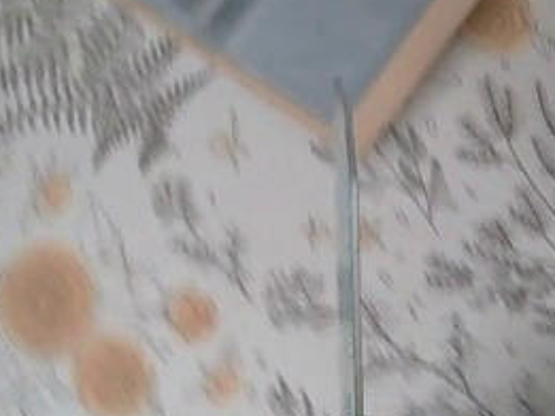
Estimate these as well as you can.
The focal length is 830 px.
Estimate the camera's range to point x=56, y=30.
Approx. 0.343m
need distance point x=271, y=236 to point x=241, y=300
Approx. 0.026m
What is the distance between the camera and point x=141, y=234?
Approx. 0.326m
